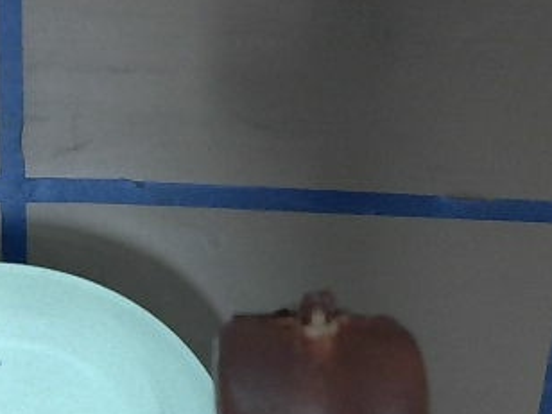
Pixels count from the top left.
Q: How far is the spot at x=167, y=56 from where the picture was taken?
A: 32.2 centimeters
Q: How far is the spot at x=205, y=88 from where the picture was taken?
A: 32.7 centimeters
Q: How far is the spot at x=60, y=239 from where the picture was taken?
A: 33.8 centimeters
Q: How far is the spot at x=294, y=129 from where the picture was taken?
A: 33.6 centimeters
